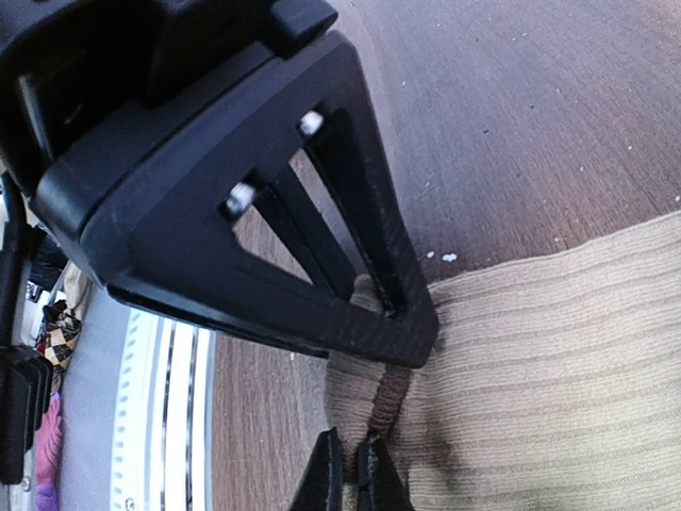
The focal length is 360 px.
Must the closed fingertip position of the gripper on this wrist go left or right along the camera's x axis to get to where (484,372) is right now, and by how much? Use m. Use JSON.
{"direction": "right", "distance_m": 0.034}

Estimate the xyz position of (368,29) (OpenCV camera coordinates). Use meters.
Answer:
(0.016, -0.152, 0.213)

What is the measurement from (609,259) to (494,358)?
1.56 inches

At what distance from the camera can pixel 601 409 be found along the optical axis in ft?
0.202

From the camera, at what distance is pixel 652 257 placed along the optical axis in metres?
0.067

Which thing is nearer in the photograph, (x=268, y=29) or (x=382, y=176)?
(x=268, y=29)

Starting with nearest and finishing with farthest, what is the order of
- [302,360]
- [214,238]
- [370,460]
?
1. [214,238]
2. [370,460]
3. [302,360]

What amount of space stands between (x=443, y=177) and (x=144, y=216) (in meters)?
0.105

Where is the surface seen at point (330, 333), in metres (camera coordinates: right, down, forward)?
(-0.003, 0.015, 0.066)

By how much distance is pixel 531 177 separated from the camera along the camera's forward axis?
0.100m

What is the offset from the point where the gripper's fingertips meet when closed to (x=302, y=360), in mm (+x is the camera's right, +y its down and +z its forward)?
(-17, -15, 36)

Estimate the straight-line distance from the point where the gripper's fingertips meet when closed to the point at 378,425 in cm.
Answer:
1.0

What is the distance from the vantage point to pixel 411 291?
8.5 centimetres

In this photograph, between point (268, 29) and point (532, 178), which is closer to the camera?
point (268, 29)

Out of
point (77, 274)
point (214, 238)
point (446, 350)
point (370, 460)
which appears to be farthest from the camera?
point (77, 274)

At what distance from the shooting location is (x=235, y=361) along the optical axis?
153 millimetres

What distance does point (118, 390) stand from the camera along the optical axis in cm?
22.3

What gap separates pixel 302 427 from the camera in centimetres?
11.5

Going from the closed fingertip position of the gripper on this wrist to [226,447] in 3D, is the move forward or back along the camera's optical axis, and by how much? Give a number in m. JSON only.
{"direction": "forward", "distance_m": 0.042}

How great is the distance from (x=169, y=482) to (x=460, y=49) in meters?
0.260

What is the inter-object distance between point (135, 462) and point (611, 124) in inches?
11.24

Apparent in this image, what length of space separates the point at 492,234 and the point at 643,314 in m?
0.050

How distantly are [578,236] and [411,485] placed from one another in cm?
8.1

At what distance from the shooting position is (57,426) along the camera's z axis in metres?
0.303

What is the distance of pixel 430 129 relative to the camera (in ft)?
0.447

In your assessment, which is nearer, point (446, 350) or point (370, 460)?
point (370, 460)

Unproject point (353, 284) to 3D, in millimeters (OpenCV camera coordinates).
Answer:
(3, 10, 112)
